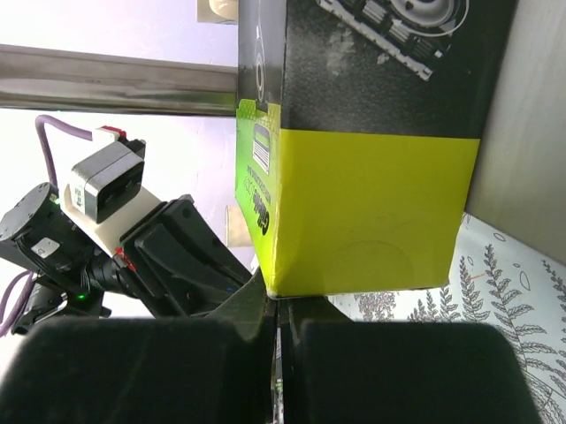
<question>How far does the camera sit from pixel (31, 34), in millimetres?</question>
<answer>623 millimetres</answer>
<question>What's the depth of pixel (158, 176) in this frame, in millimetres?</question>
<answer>763 millimetres</answer>
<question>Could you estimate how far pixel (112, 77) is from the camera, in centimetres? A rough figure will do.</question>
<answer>15 centimetres</answer>
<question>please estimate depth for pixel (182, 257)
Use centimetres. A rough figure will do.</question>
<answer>25 centimetres</answer>
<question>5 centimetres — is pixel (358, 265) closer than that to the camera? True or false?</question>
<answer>false</answer>
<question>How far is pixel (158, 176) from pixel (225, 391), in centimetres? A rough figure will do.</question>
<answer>78 centimetres</answer>
